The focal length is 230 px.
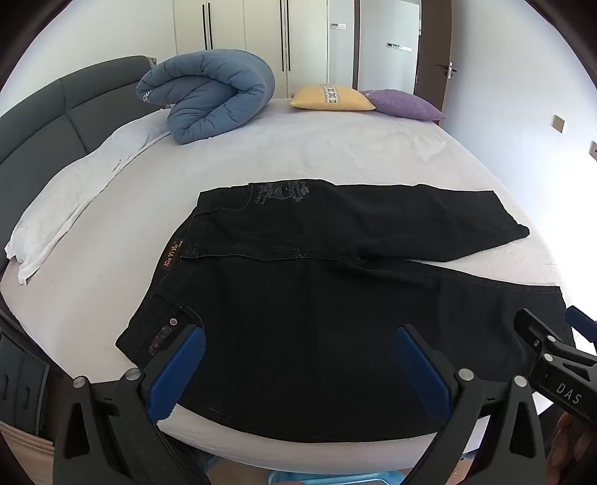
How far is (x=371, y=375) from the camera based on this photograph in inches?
7.32

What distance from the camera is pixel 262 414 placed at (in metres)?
0.17

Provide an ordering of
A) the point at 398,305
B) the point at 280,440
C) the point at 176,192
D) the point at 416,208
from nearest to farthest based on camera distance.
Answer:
the point at 280,440
the point at 398,305
the point at 416,208
the point at 176,192

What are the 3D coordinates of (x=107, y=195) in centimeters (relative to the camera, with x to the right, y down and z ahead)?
(-64.6, -20.0, 54.6)

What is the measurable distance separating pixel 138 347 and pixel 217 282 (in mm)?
128

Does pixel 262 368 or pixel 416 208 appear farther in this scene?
pixel 416 208

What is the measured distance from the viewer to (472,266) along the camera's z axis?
0.27m

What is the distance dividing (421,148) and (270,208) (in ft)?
1.77

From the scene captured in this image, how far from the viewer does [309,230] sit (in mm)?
321

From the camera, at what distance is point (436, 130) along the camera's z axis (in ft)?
2.44

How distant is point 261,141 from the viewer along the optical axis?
66.1cm

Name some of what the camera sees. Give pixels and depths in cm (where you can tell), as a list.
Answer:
- purple cushion (405, 105): 82.8 cm
- white pillow (71, 202)
- grey headboard (56, 108)
- yellow cushion (332, 98): 90.2 cm
- rolled blue duvet (209, 93): 73.9 cm
- white bed (317, 149): 58.0 cm

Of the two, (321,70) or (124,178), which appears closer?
(124,178)

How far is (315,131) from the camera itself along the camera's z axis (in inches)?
27.35

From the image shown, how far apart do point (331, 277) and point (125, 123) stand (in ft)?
5.35

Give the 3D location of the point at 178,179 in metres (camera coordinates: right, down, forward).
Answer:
(-0.332, -0.208, 0.542)

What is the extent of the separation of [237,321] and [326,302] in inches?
3.82

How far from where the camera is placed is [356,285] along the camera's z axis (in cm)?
25.4
